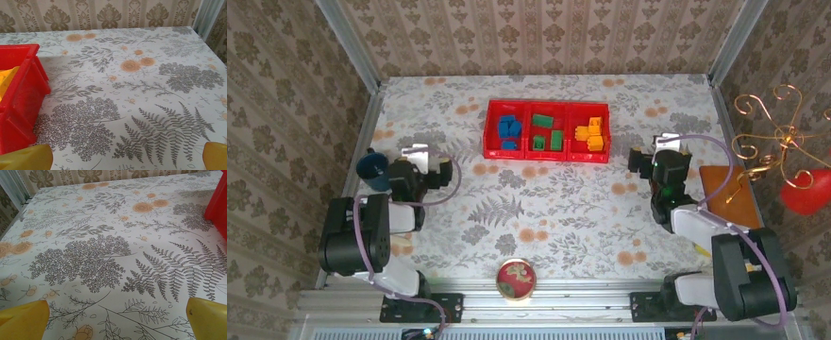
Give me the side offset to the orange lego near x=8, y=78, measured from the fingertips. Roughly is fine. 153 millimetres left
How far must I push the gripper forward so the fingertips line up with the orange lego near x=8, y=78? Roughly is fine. 116 millimetres
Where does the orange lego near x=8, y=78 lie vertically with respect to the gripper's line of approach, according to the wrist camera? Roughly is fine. 7 millimetres up
